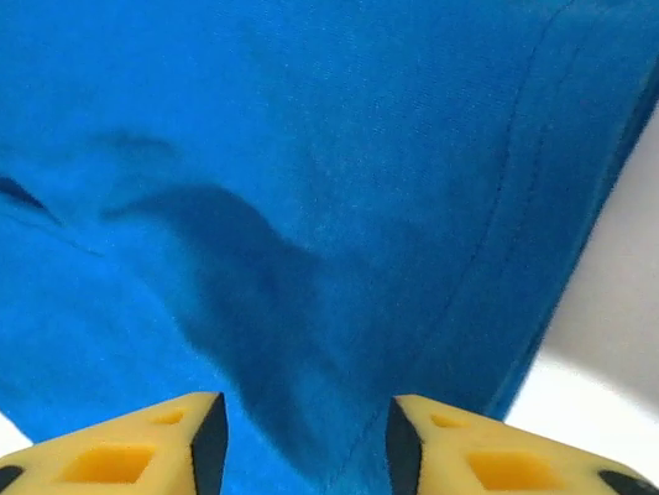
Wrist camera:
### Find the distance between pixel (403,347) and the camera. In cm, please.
12.5

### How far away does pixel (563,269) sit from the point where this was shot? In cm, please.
10.6

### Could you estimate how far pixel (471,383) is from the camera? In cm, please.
11.7

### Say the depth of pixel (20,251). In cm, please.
21.8

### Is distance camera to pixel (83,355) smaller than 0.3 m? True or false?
True

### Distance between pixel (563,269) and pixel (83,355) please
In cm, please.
18.6

